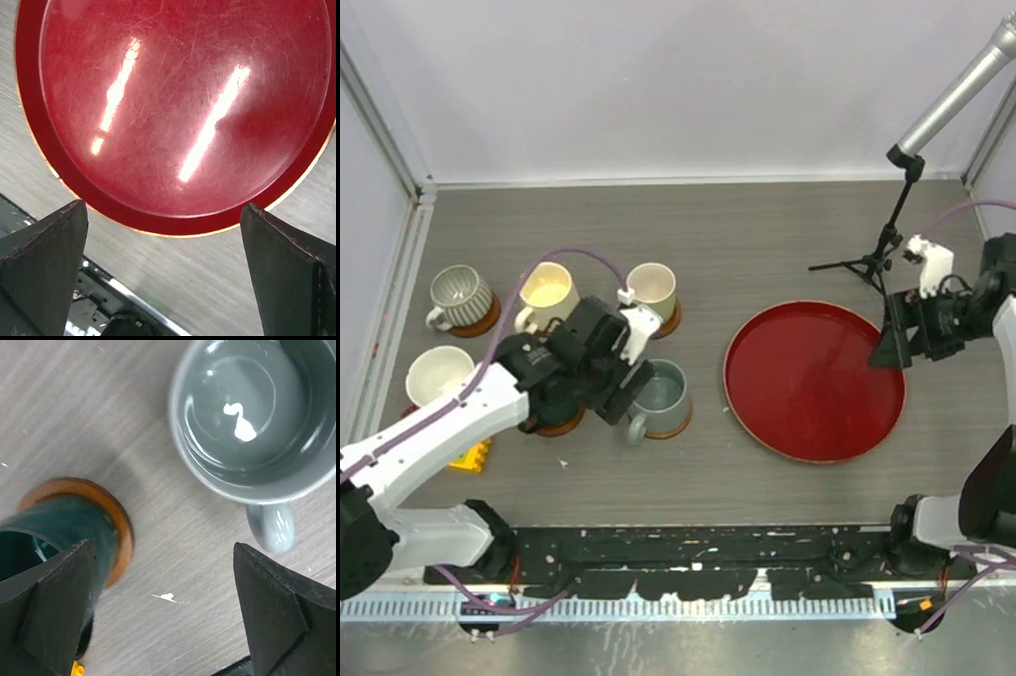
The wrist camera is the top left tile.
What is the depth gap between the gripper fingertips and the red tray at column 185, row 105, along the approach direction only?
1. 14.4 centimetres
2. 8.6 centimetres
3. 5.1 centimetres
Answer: 1
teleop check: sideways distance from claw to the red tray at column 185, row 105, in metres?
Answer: 0.018 metres to the right.
